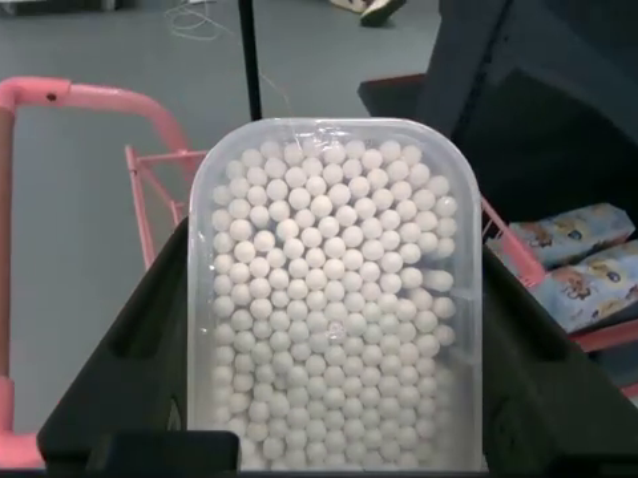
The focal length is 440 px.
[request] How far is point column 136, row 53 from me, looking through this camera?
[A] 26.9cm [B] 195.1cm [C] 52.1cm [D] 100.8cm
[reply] B
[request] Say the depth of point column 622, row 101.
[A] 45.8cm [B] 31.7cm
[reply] A
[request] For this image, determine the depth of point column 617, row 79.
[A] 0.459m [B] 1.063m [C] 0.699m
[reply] A
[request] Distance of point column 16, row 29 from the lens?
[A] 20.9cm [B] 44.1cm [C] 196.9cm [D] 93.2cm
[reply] C
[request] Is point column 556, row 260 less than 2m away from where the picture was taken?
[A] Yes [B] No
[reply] A
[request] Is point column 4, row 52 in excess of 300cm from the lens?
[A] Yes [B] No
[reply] B
